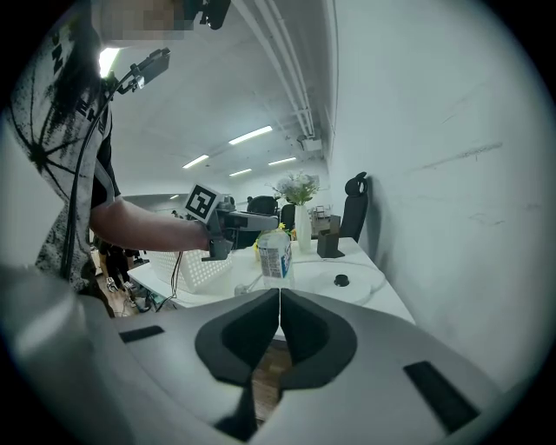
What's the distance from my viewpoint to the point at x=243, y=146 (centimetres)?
462.8 centimeters
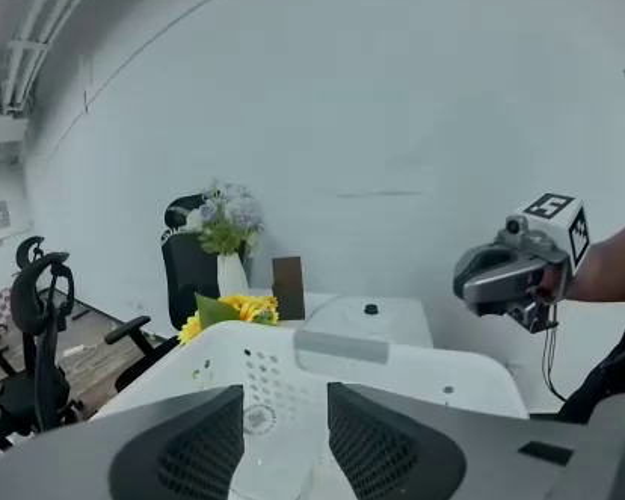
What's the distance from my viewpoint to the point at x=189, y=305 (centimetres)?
101.5 centimeters
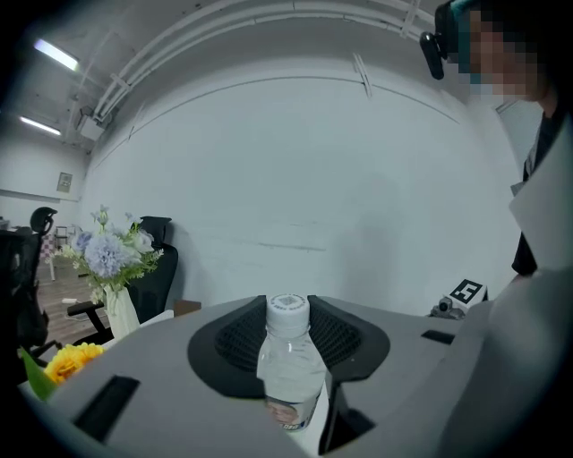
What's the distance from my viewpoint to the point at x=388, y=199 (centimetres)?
53.2 centimeters
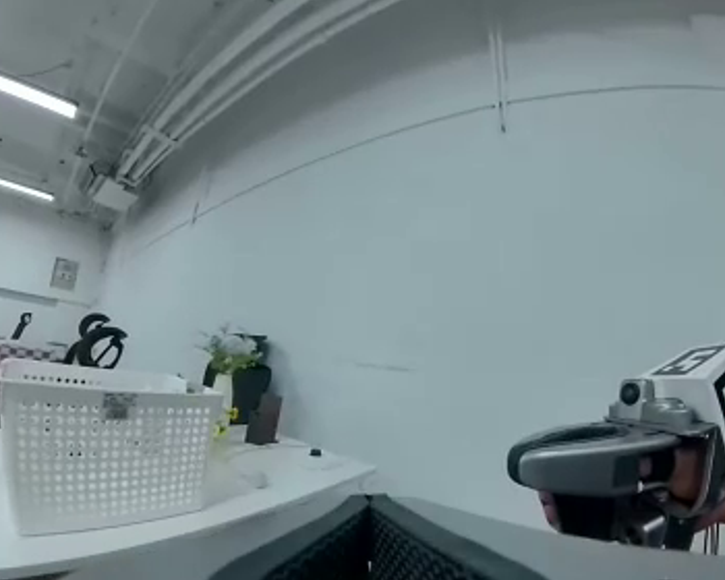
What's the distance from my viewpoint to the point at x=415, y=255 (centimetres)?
121.5 centimeters
